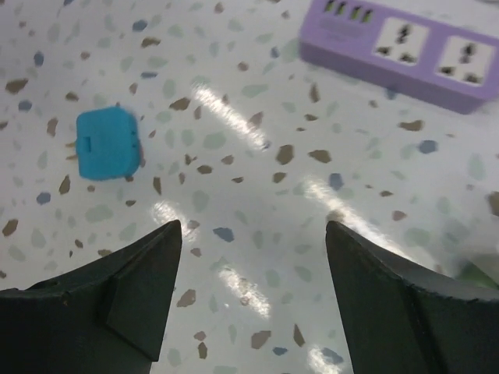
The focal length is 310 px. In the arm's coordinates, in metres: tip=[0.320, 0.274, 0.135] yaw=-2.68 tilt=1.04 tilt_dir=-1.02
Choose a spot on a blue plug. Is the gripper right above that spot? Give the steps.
Blue plug: pixel (107, 146)
Spot straight below the gripper: (273, 233)
Error right in the picture ≈ -0.149 m
Error up in the picture ≈ 0.078 m
Picture right, in the arm's axes = (cos(yaw), sin(yaw)) = (cos(-2.68), sin(-2.68)) = (-0.895, -0.445)
Picture up, in the arm's axes = (-sin(yaw), cos(yaw)) = (0.445, -0.895)
Move = error right × picture right + error up × picture up = -0.149 × (-0.895, -0.445) + 0.078 × (0.445, -0.895) = (0.168, -0.004) m
New position = tip + move = (0.320, 0.274) + (0.168, -0.004) = (0.488, 0.270) m
Distance to move = √(0.168² + (-0.004)²) = 0.168 m
Lined up (within 0.02 m)? 0.168 ≥ 0.02, so no
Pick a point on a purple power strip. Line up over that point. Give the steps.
Purple power strip: pixel (440, 64)
Spot straight below the gripper: (273, 233)
Error right in the picture ≈ 0.132 m
Error up in the picture ≈ 0.126 m
Picture right, in the arm's axes = (cos(yaw), sin(yaw)) = (cos(-2.68), sin(-2.68)) = (-0.895, -0.445)
Picture up, in the arm's axes = (-sin(yaw), cos(yaw)) = (0.445, -0.895)
Move = error right × picture right + error up × picture up = 0.132 × (-0.895, -0.445) + 0.126 × (0.445, -0.895) = (-0.062, -0.172) m
New position = tip + move = (0.320, 0.274) + (-0.062, -0.172) = (0.258, 0.102) m
Distance to move = √((-0.062)² + (-0.172)²) = 0.183 m
Already lined up (within 0.02 m)? 0.183 ≥ 0.02, so no
